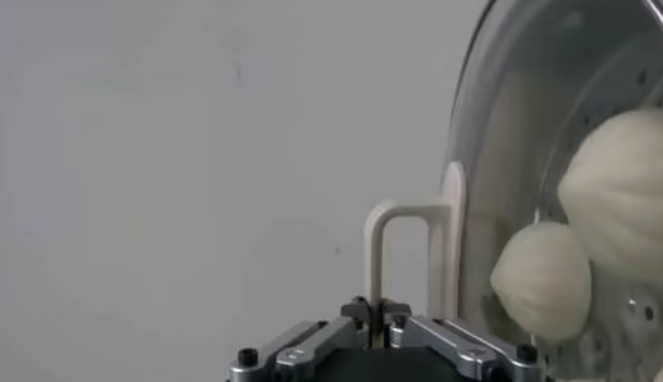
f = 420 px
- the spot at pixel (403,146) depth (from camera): 21.5 in
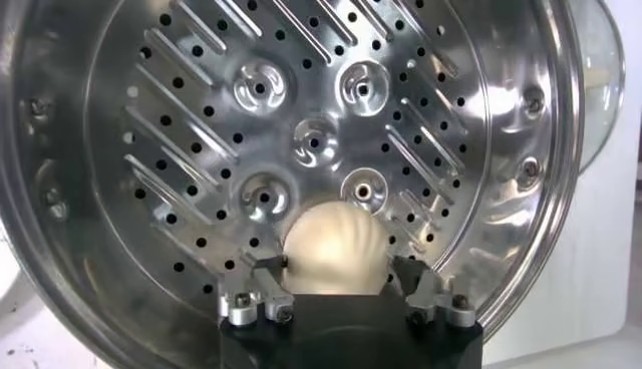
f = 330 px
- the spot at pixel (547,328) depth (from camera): 19.6 in
